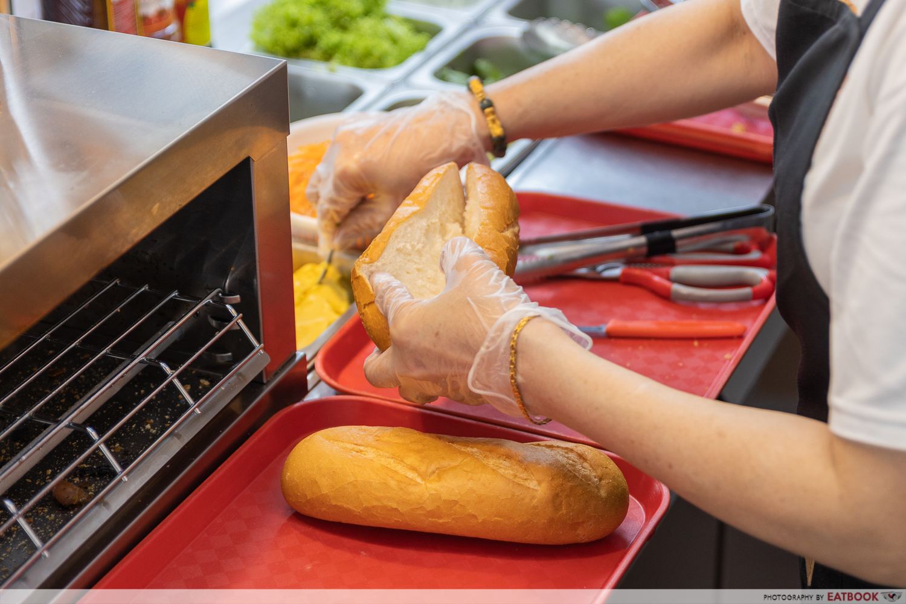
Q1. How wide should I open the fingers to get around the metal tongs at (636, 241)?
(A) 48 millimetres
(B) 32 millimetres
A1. (B)

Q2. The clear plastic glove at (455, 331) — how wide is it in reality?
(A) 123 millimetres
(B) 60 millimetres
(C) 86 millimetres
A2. (A)

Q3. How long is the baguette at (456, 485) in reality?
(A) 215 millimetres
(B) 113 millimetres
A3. (A)

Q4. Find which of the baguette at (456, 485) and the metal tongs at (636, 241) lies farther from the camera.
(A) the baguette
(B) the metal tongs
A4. (B)

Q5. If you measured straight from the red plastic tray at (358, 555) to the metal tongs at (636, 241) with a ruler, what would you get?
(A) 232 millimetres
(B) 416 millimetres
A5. (B)

